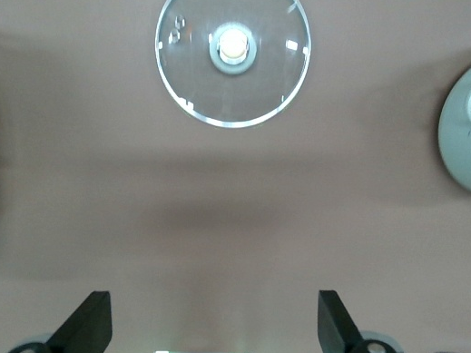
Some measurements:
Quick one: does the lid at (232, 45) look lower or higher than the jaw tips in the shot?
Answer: Higher.
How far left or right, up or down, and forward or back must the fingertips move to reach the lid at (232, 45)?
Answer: Right by 0.1 inches, then up by 8.3 inches, then forward by 15.1 inches.
